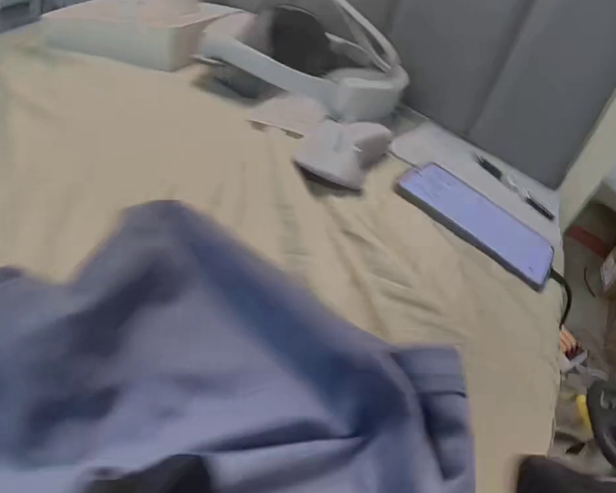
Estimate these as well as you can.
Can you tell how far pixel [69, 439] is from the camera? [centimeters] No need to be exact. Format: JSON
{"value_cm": 11}

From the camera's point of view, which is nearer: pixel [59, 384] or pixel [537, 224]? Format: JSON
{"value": "pixel [59, 384]"}

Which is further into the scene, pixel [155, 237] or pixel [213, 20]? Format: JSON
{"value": "pixel [213, 20]"}

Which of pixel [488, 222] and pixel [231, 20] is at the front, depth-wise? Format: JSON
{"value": "pixel [488, 222]"}

